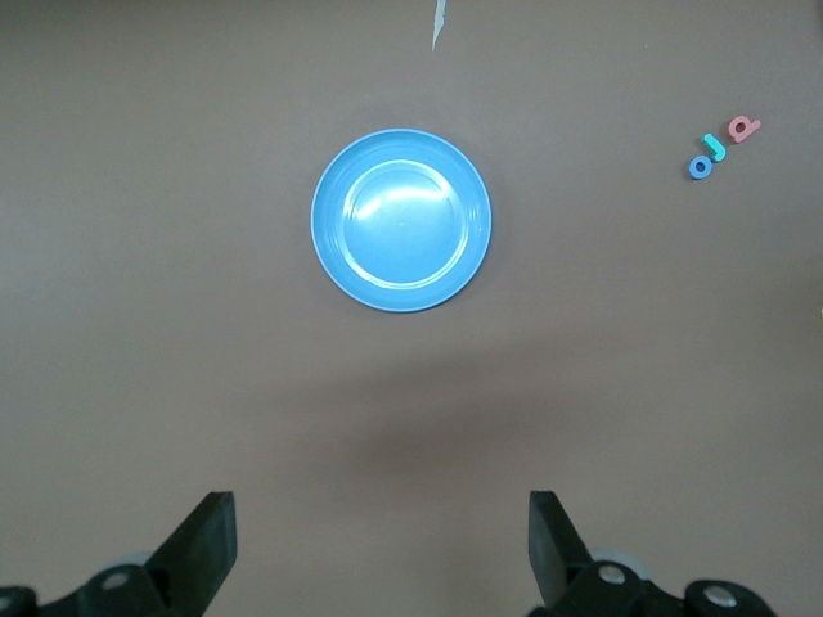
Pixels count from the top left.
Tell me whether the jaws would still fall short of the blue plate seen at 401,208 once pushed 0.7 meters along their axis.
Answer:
no
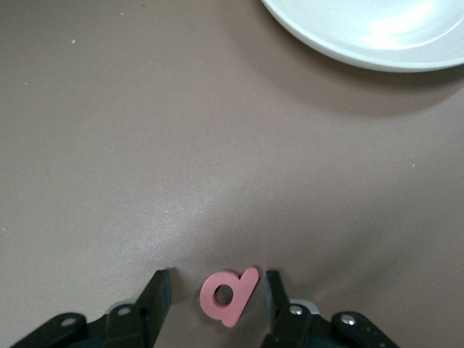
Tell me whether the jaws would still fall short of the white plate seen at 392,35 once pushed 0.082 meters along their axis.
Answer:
no
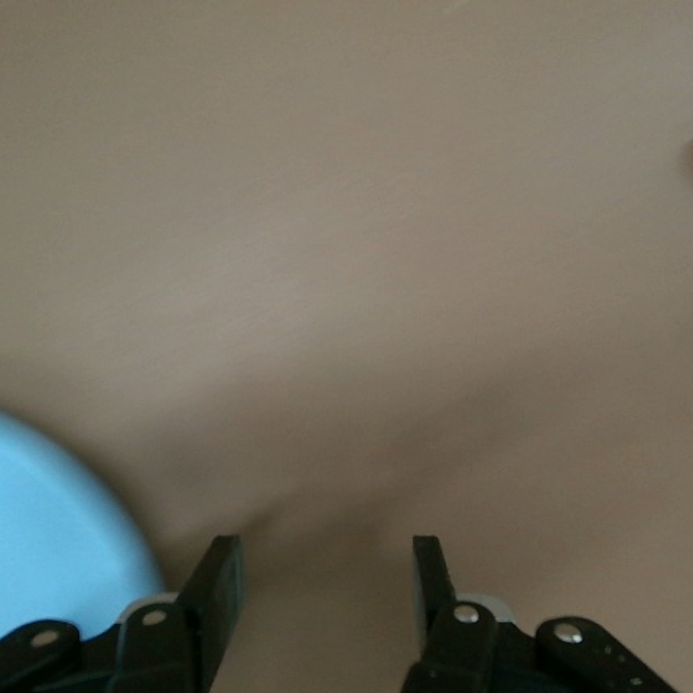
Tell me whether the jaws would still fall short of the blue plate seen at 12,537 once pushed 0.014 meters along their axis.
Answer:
yes
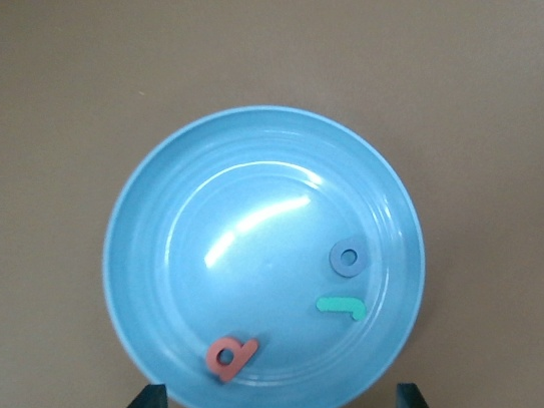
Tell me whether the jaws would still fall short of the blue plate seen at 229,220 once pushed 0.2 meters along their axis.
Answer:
no
